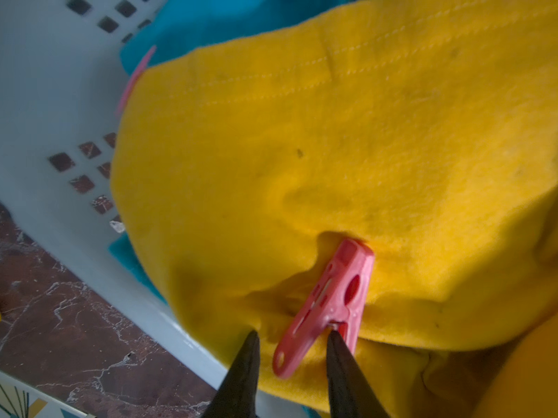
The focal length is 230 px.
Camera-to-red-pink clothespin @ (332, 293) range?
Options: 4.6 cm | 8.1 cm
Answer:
8.1 cm
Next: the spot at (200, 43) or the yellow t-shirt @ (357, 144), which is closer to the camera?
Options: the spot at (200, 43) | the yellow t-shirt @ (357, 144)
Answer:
the yellow t-shirt @ (357, 144)
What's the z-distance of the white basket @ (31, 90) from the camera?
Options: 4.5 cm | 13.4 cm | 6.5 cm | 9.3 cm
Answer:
9.3 cm
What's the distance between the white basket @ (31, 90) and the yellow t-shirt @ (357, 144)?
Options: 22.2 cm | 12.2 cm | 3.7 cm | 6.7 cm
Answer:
12.2 cm
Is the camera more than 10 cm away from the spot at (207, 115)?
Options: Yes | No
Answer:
No
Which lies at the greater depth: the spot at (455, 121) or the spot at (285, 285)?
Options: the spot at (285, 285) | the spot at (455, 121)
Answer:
the spot at (285, 285)
